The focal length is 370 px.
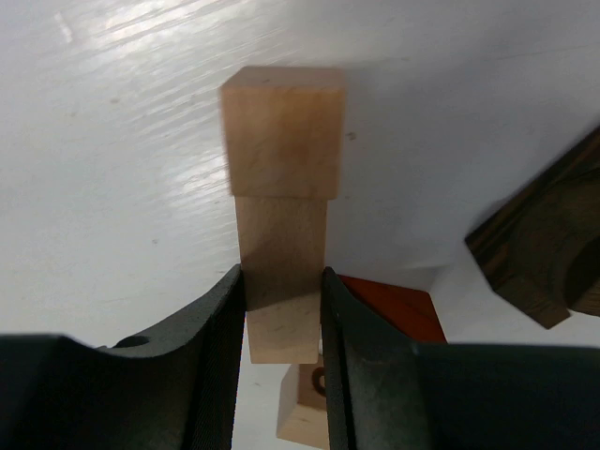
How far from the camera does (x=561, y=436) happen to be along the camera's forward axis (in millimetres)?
28

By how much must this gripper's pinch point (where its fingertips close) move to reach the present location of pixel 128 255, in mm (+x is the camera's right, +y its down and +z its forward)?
(-66, -6, 6)

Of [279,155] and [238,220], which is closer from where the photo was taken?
[279,155]

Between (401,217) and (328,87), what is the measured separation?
6.4 centimetres

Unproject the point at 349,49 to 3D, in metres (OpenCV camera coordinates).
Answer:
(0.015, -0.052, 0.107)

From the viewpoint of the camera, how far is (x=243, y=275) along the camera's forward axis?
13.6 cm

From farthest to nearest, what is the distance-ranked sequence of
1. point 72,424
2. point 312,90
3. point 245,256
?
point 245,256
point 312,90
point 72,424

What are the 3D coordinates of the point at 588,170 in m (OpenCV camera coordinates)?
(0.091, -0.018, 0.115)

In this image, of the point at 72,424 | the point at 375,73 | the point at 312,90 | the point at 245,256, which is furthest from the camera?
the point at 245,256

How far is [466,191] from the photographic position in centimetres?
13.0

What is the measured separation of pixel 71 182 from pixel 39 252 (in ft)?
0.142

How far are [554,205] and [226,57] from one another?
0.382 ft

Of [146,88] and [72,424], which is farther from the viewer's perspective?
[146,88]

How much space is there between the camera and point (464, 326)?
0.542 feet

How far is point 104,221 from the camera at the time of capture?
146 millimetres

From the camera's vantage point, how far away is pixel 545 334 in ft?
0.541

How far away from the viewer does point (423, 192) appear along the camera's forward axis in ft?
0.429

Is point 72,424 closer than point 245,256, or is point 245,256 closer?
point 72,424

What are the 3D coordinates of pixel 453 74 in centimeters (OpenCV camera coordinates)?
(4.6, -4.6, 10.9)

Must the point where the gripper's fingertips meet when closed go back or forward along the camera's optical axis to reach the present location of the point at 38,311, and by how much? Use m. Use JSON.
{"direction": "forward", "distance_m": 0.028}

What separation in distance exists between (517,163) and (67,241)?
6.93 inches

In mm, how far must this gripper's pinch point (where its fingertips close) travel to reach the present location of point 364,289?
34

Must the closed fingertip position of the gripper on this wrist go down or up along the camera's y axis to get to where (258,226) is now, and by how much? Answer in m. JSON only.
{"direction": "up", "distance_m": 0.018}

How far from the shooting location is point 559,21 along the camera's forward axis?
0.100 meters

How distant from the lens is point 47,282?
0.547 ft

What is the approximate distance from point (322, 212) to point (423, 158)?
0.127ft
